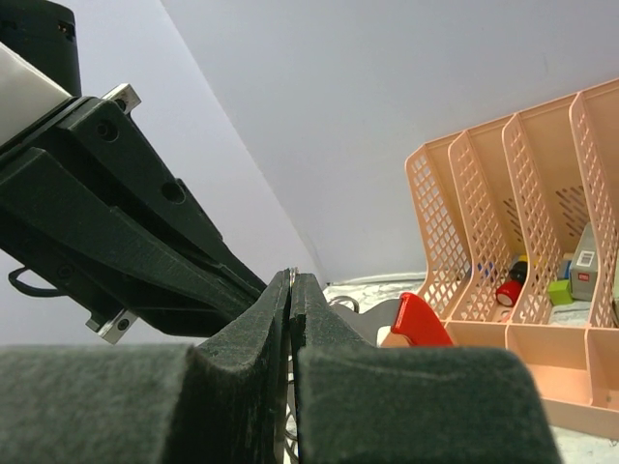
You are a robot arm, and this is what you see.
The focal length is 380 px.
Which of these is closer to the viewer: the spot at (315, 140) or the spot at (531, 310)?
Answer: The spot at (531, 310).
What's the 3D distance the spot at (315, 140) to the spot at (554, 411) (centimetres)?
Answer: 63.4 centimetres.
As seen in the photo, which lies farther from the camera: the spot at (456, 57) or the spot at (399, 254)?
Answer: The spot at (399, 254).
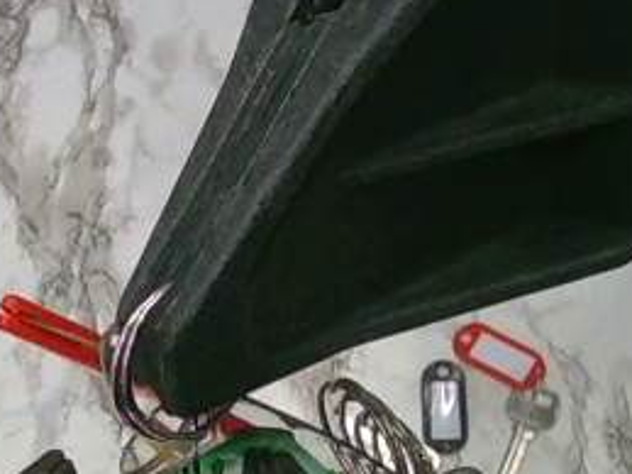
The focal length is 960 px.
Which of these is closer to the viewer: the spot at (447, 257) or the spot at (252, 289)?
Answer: The spot at (252, 289).
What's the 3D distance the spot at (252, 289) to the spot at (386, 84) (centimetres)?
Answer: 3.2 centimetres.
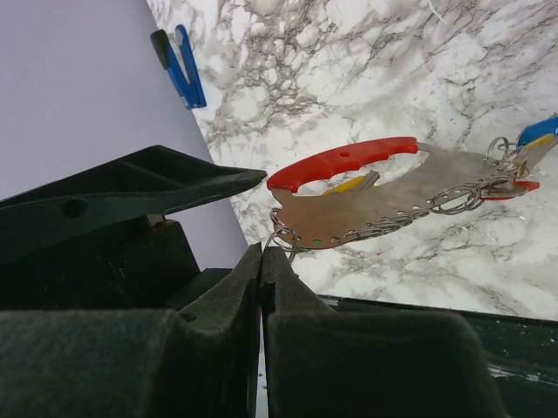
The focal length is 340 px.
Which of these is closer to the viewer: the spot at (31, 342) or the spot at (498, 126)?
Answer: The spot at (31, 342).
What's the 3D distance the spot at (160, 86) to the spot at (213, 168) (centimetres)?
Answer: 66.5 centimetres.
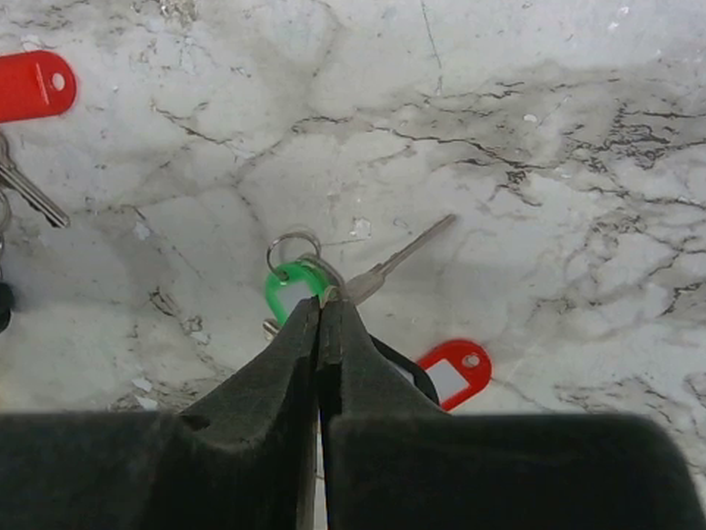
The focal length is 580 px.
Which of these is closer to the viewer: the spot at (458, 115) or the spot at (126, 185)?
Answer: The spot at (458, 115).
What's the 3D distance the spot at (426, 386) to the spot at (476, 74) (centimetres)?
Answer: 10.6 centimetres.
